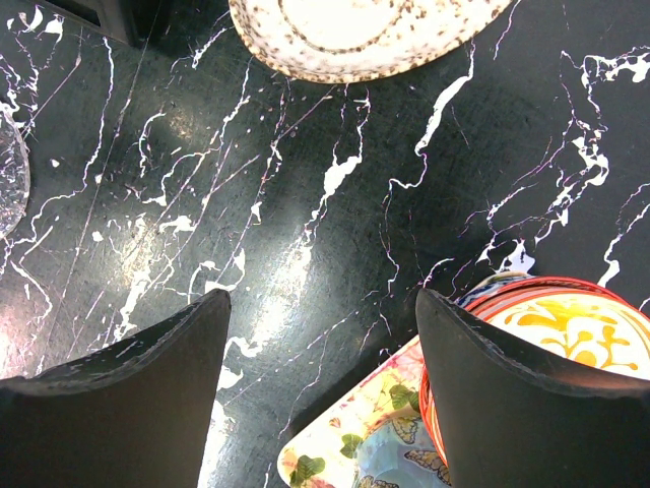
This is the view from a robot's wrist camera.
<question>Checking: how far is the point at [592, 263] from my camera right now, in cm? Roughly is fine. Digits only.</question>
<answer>24</answer>
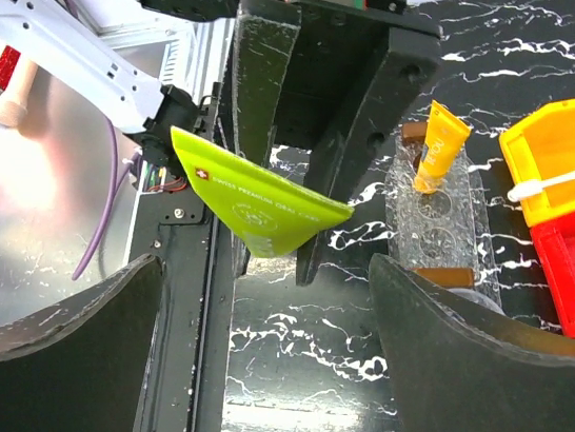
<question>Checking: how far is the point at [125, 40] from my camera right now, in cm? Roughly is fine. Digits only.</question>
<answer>75</answer>
